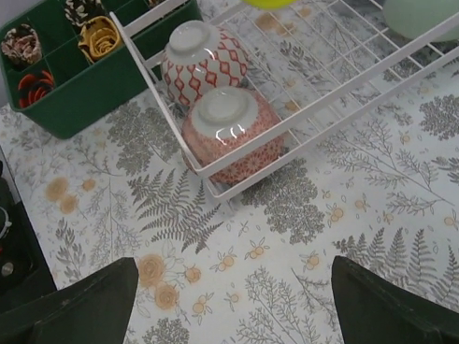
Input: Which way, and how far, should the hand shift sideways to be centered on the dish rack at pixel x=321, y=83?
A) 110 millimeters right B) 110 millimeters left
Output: A
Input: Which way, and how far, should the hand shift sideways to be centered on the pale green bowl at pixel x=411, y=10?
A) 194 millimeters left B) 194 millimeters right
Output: B
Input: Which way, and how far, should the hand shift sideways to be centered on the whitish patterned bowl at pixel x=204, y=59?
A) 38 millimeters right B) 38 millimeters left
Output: B
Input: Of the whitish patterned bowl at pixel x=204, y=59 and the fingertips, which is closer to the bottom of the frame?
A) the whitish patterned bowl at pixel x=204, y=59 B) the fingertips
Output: B
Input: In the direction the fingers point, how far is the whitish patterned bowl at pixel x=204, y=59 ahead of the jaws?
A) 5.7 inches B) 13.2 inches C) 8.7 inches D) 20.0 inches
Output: B
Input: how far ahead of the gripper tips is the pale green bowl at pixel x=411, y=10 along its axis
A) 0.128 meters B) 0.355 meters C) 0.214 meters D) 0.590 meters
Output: B
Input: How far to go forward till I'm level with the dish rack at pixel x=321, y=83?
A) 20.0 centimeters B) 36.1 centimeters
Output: B
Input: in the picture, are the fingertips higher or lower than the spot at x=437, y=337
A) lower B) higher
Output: B
